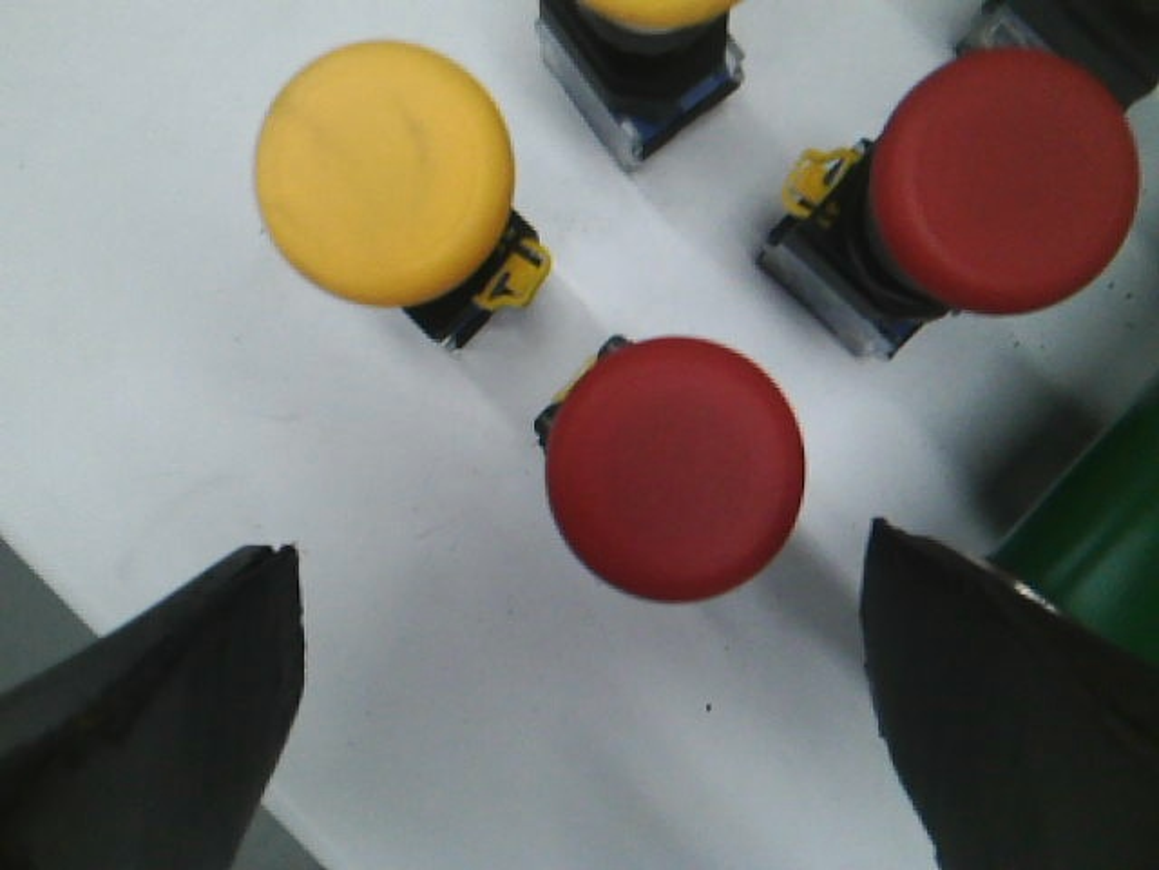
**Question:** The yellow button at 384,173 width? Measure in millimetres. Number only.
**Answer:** 37

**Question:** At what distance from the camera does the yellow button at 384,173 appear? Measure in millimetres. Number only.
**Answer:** 129

